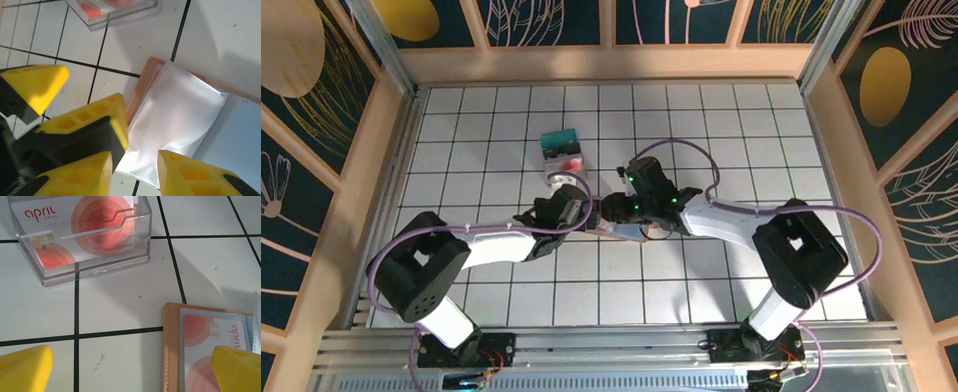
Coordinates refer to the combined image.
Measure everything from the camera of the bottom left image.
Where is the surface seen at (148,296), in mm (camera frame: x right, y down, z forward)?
(17, 1, 152)

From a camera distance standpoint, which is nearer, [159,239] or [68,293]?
[68,293]

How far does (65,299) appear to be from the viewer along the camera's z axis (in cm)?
14.4

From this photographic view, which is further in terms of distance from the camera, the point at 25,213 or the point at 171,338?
the point at 171,338

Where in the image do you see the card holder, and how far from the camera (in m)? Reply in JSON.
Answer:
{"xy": [171, 351], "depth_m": 0.134}

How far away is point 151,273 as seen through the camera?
16.2 centimetres

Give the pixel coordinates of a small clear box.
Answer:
(81, 237)

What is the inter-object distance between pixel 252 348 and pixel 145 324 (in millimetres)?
95

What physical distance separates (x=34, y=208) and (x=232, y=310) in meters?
0.187

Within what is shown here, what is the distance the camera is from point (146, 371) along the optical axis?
12.8 cm

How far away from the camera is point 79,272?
0.155 meters

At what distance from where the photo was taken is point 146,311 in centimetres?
14.7

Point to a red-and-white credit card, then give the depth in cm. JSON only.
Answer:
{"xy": [204, 339], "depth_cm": 14.0}

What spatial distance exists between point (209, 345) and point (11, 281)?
0.609 feet

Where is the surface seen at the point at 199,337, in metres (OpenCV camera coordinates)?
(0.061, 0.037, 0.141)

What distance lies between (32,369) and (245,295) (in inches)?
7.42

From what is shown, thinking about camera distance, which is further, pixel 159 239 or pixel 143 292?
pixel 159 239

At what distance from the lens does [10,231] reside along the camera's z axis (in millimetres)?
165

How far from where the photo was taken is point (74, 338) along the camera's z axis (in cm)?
13.2

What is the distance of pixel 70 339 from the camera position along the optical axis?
5.18 inches
